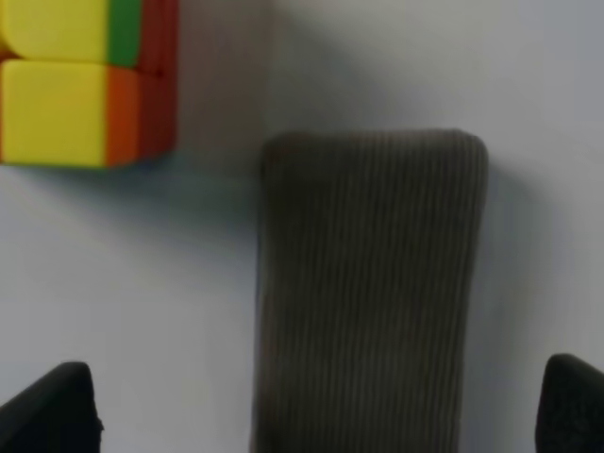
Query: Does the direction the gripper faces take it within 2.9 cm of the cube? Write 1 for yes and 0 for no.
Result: 0
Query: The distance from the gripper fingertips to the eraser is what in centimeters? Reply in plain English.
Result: It's 5 cm.
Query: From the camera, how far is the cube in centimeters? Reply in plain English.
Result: The cube sits about 11 cm away.
